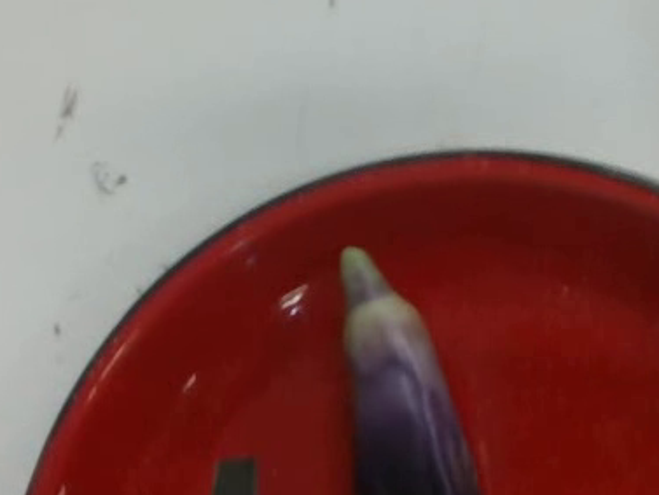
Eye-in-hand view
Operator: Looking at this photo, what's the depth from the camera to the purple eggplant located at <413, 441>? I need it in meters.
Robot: 0.264 meters
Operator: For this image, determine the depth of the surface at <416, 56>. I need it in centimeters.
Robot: 33.5 centimeters
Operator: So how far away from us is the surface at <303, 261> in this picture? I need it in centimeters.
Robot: 30.7 centimeters
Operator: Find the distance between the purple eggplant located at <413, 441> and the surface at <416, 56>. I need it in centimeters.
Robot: 13.0 centimeters
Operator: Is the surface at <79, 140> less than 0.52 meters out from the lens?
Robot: Yes
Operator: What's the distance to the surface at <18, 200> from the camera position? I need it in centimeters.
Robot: 37.1 centimeters
